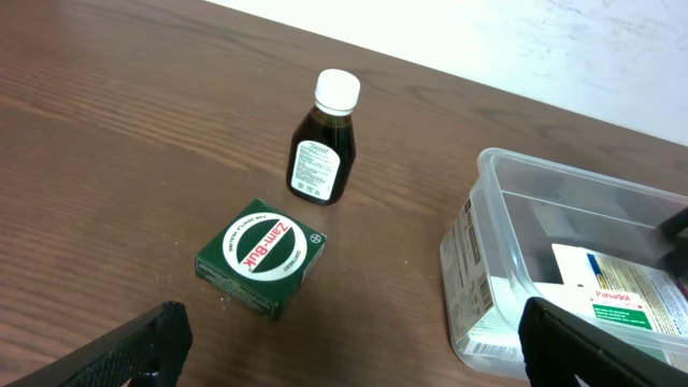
(1) Judging by the image, how wide do you think the dark green Bayer box is in centimetres?
Solution: 6
(2) Is the white cap more than 5 cm wide, edge to edge? Yes or no?
Solution: no
(3) What is the distance between the camera and the white cap in centimetres?
Solution: 24
(4) depth of the dark green Bayer box
In centimetres, please.
Solution: 23
